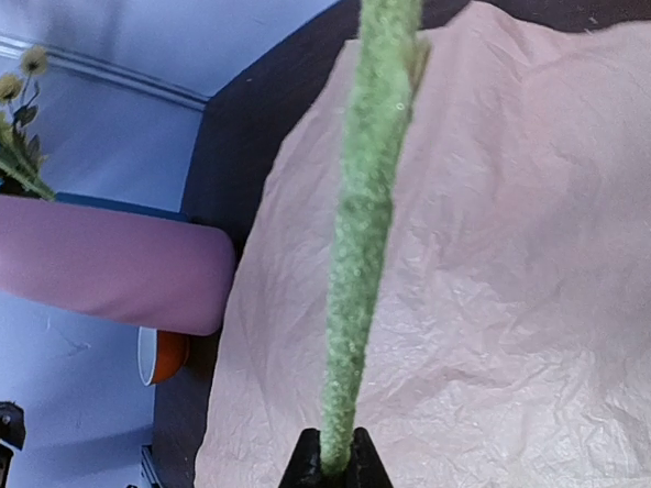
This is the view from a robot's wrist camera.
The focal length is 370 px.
The range from the camera to the surface at <370, 389> is 19.7 cm.
The estimated depth of the surface at <85, 362> from the camera is 58.1 cm.
As the crow flies, the surface at <85, 362> to the surface at <370, 389> is 62.9 cm.
By my estimate, the surface at <236, 7> is 39.3 cm from the camera.
In the depth comparison of the surface at <602, 315> and the surface at <196, 309>, the closer one is the surface at <602, 315>.
